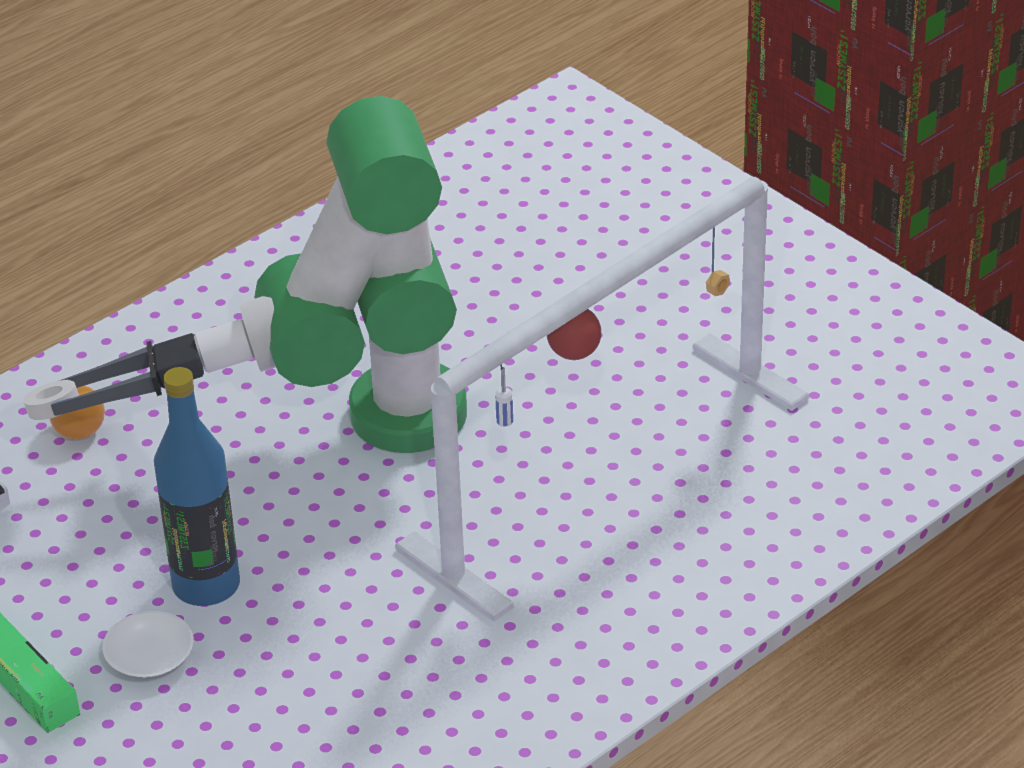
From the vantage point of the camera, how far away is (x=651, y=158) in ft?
12.466

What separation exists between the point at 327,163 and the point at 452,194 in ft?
5.338

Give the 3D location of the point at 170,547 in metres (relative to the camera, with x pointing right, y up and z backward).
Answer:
(-0.371, -0.178, -3.160)

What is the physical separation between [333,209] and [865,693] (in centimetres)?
148.7

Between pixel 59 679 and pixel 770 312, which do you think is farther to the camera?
pixel 770 312

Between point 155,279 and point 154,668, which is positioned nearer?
point 154,668

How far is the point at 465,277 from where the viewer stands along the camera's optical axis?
362.3cm

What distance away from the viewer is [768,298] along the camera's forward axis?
11.731 ft

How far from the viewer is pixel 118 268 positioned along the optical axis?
5133 mm

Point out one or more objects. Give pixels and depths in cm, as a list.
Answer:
- ball (576,337): 313.1 cm

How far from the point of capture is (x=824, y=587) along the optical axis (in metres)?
3.195

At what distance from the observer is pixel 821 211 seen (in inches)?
169.50

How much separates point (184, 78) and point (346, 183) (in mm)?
2501

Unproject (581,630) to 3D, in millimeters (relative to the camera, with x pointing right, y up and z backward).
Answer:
(75, -267, -3156)

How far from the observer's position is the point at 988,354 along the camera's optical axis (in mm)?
3484

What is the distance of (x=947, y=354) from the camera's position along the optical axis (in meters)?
3.487

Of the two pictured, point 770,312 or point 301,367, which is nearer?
point 301,367

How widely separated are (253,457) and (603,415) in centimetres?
41.3
